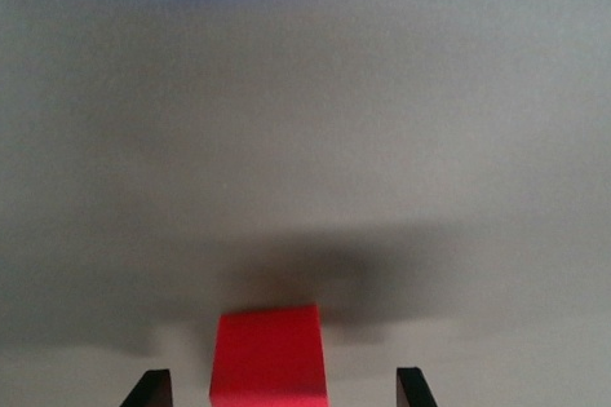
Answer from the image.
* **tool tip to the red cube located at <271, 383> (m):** 0.02
